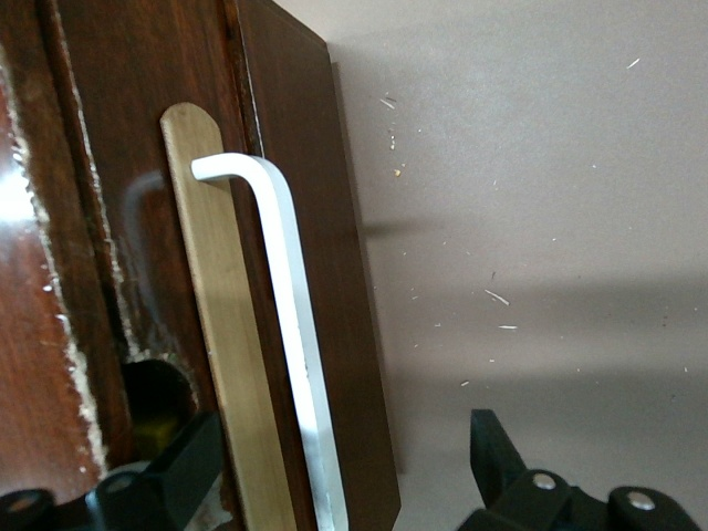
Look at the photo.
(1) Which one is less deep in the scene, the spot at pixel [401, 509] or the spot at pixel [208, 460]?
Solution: the spot at pixel [208, 460]
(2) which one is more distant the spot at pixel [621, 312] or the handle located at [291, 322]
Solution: the spot at pixel [621, 312]
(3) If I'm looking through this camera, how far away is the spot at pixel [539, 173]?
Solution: 254 millimeters
